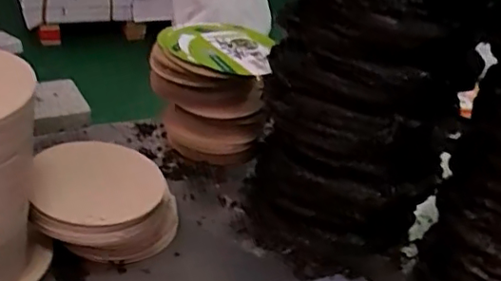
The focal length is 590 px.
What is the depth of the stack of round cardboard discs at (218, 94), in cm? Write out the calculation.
Edges: (211, 23), (211, 164)
Actual size ≈ 21.5 cm
Apparent size = 164 − 23 = 141 px
Depth = focal length × actual size ÷ apparent size = 590 × 21.5 ÷ 141 = 90.0 cm
